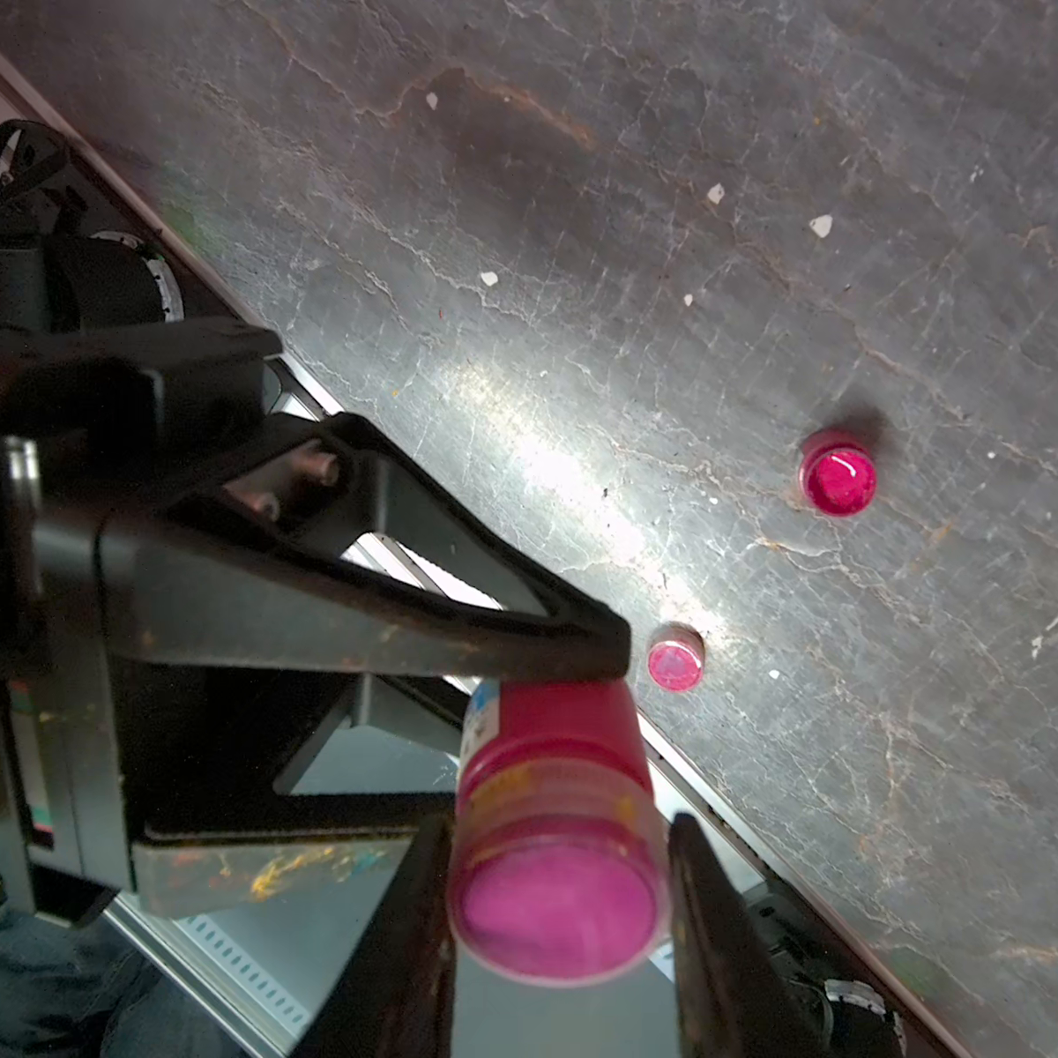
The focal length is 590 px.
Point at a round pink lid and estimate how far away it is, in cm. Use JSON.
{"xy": [557, 902], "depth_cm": 8.5}
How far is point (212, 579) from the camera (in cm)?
8.4
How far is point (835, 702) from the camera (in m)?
0.332
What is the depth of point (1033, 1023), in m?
0.365
